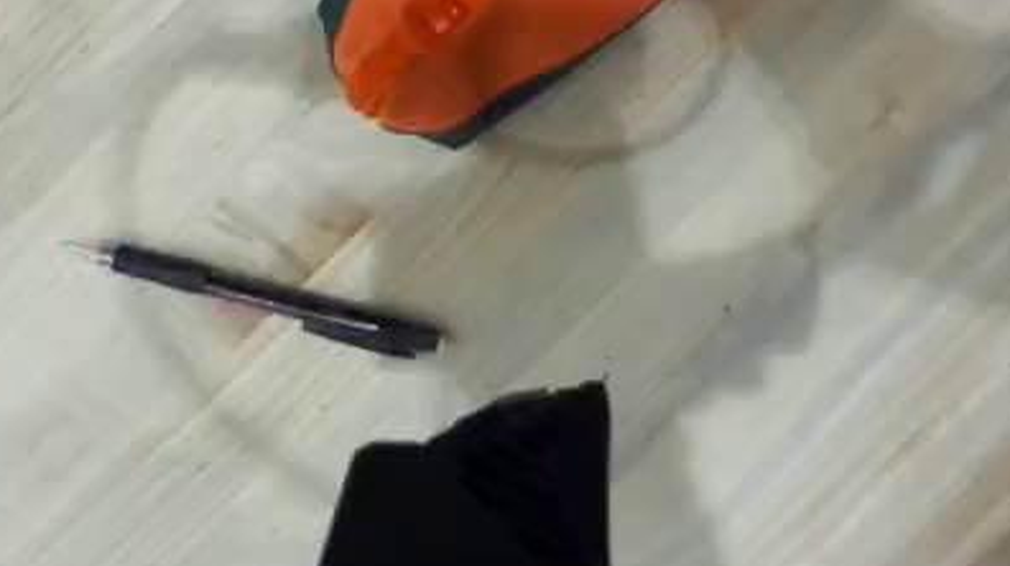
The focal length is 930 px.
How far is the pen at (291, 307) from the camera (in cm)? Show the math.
True size ≈ 14.8 cm
Edges: (67, 243), (437, 349)
Size in the image = sqrt((437 - 67)^2 + (349 - 243)^2) = 385 px
Distance = focal length * true size / size in the image = 930 * 14.8 / 385 = 35.8 cm
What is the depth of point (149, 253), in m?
0.36
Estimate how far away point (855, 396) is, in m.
0.44
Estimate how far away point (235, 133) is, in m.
0.37
